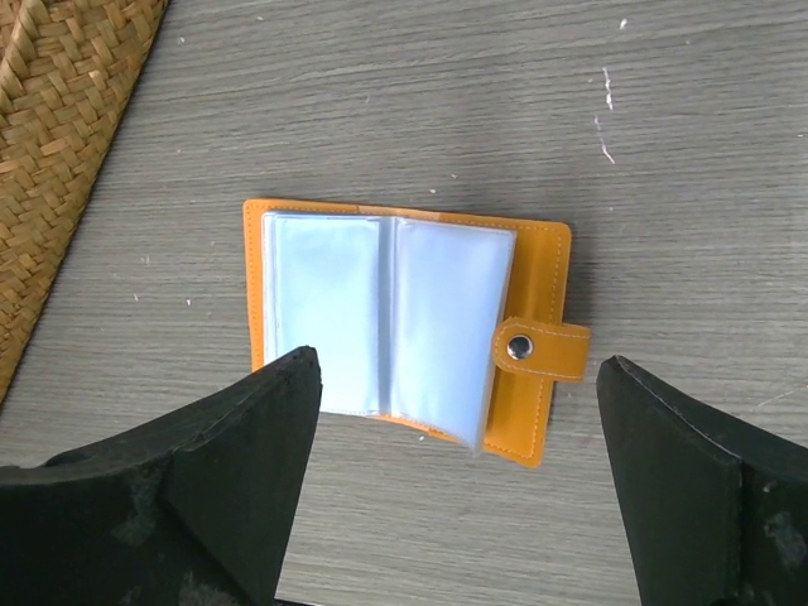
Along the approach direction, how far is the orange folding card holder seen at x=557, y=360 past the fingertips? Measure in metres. Roughly 0.031 m.
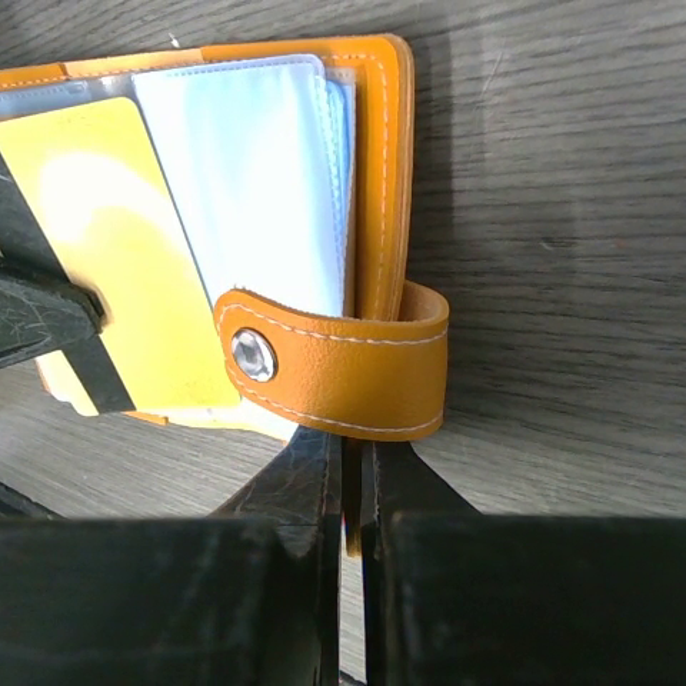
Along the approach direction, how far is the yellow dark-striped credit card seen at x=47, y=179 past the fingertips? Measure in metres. Roughly 0.038 m.
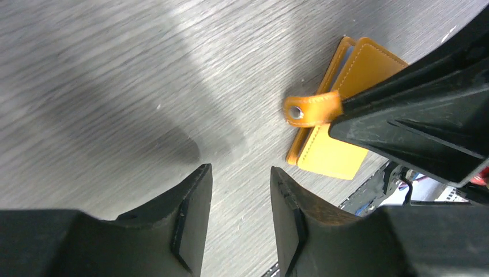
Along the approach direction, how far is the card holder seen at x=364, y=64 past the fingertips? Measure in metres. Roughly 0.069 m.
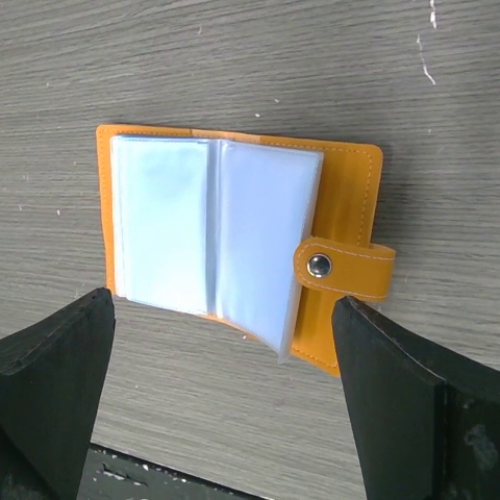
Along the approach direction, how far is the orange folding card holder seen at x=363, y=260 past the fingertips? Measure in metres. Roughly 0.028 m.
